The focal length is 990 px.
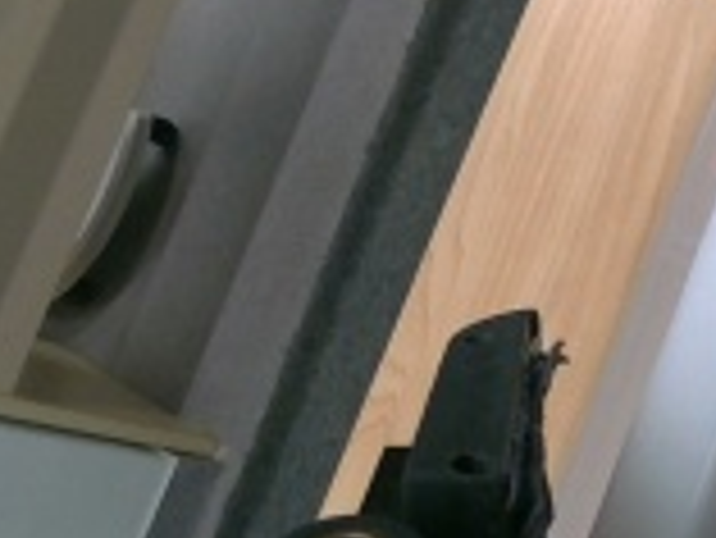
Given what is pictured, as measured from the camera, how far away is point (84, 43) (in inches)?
54.25

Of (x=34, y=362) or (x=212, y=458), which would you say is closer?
(x=212, y=458)

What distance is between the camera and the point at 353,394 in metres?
1.410

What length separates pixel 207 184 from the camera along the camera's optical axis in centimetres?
184.9

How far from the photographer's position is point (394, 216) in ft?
4.813

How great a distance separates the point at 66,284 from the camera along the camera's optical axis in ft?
6.345

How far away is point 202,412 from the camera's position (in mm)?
1651

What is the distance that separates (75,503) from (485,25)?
888 millimetres

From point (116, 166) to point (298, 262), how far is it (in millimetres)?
493

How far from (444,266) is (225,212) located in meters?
1.321

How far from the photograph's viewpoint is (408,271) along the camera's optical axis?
55.47 inches

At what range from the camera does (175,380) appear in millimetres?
1734

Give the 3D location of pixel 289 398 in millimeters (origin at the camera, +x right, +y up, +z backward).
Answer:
(-95, -194, -1509)

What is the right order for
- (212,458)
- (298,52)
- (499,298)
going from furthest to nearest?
(298,52) → (212,458) → (499,298)

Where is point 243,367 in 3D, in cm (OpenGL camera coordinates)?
(-17.0, -15.5, -161.1)

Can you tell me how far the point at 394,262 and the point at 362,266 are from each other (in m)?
0.063

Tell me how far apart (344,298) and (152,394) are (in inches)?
17.89

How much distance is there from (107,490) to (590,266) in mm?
1192

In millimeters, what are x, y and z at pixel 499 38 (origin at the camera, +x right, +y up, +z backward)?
(204, 328, -1422)

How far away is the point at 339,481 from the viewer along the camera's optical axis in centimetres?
49.5

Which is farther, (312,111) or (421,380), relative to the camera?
(312,111)

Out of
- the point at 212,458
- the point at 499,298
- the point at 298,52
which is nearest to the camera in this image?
the point at 499,298
